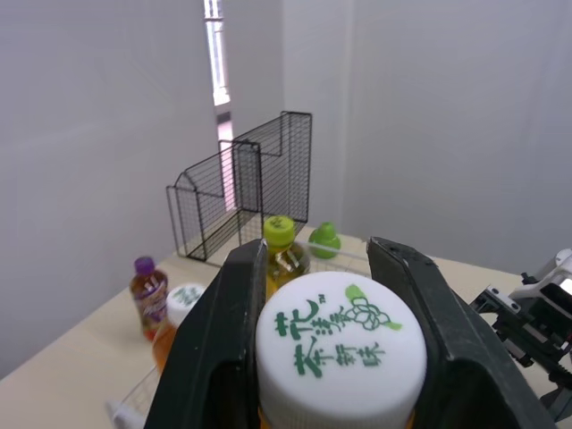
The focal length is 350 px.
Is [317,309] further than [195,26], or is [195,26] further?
[195,26]

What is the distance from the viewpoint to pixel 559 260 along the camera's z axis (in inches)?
11.64

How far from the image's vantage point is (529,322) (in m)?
0.289

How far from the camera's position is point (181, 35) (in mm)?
876

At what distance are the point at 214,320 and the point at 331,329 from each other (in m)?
0.021

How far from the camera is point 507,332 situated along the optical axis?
11.75 inches

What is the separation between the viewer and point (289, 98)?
102.4 centimetres

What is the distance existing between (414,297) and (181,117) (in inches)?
37.93

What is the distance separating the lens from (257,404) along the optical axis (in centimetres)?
6.2

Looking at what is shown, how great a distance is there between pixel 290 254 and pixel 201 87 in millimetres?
770

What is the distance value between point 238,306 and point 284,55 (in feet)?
3.248

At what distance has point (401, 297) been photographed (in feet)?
0.242

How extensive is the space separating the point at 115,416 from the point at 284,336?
0.306 metres

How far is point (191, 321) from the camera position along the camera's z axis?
6.3cm

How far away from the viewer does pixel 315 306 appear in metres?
0.068

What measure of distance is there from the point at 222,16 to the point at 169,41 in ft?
0.662

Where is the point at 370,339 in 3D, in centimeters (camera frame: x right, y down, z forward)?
(1.5, 2.2, 6.2)

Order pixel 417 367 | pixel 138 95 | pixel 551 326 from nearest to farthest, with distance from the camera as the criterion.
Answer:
pixel 417 367, pixel 551 326, pixel 138 95

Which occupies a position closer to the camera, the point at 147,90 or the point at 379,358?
the point at 379,358

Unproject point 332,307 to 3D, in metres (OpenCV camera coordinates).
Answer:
(0.009, 0.018, 0.068)

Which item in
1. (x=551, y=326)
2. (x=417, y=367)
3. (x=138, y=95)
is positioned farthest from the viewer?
(x=138, y=95)

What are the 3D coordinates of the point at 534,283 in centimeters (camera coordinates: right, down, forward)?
(21.3, 6.0, 30.2)
